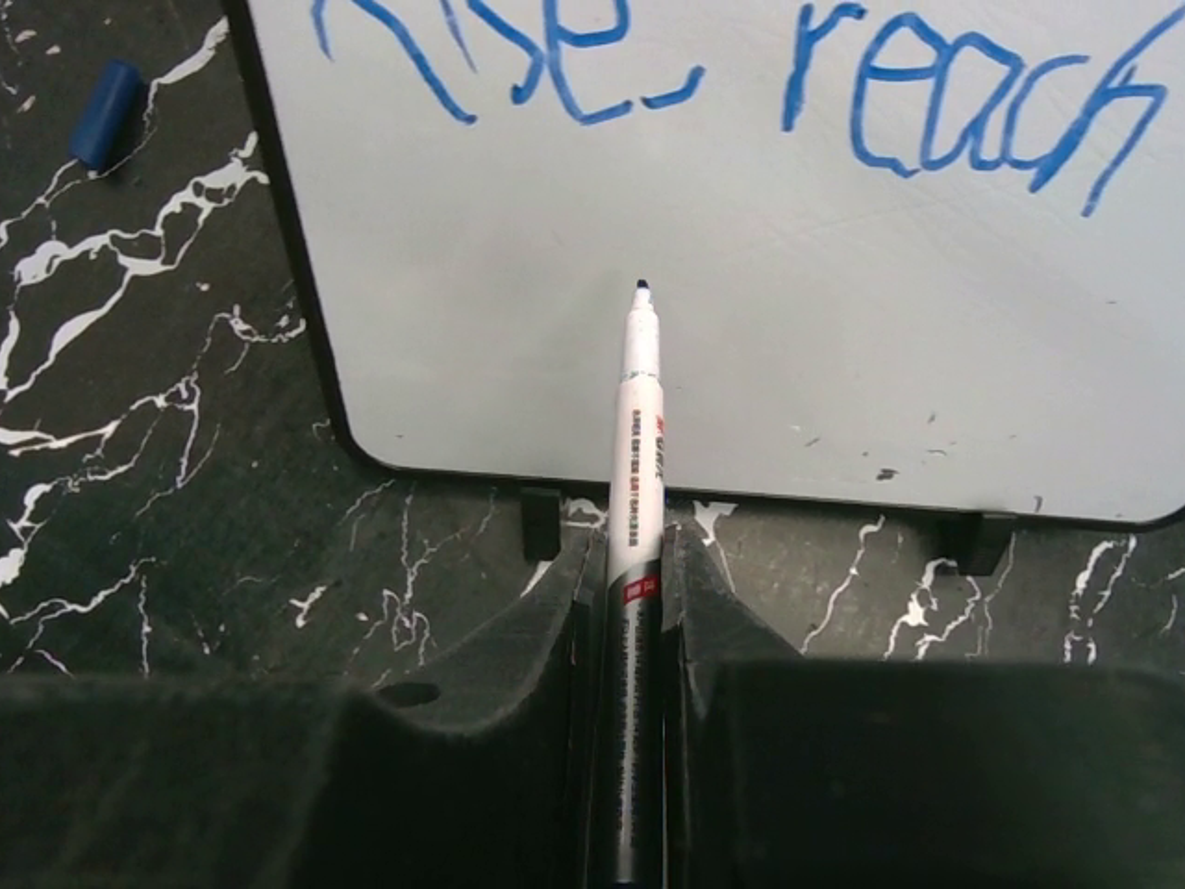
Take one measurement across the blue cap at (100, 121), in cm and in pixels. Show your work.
Physical size ≈ 4.2 cm
Edge pixels: (82, 164), (126, 64)
Apparent size = √((126 − 82)² + (164 − 64)²) = 109 px
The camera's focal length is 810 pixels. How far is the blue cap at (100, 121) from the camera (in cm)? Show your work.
Depth = focal length × physical size / apparent size = 810 × 4.2 / 109 = 31.2 cm
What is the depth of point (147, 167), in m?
0.300
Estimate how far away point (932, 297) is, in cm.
22.1
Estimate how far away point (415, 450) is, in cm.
26.4
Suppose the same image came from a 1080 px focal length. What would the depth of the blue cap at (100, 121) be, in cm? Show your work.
Depth = focal length × physical size / apparent size = 1080 × 4.2 / 109 = 41.6 cm
